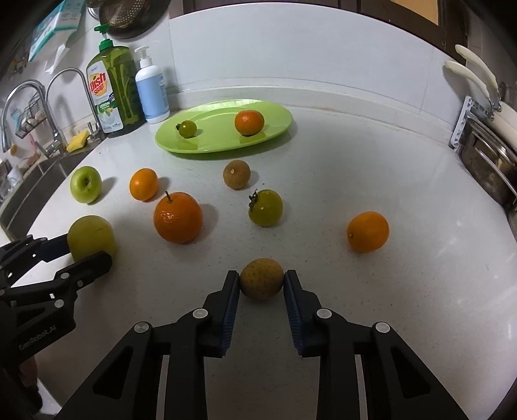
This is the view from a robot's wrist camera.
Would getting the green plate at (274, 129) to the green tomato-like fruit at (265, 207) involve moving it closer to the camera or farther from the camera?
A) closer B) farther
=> A) closer
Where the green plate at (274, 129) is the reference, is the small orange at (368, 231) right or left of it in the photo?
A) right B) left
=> A) right
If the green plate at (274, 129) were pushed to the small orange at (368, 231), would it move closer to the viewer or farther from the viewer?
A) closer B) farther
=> A) closer
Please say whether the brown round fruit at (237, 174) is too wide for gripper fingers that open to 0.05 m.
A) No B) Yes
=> A) No
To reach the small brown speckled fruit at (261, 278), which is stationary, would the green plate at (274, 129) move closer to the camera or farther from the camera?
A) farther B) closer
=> B) closer
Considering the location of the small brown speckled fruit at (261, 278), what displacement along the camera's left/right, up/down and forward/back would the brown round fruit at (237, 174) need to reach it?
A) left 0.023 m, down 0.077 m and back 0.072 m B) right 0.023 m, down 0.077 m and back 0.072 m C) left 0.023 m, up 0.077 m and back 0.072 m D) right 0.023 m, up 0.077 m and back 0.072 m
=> B) right 0.023 m, down 0.077 m and back 0.072 m
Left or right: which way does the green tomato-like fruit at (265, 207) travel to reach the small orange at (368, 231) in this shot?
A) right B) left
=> A) right
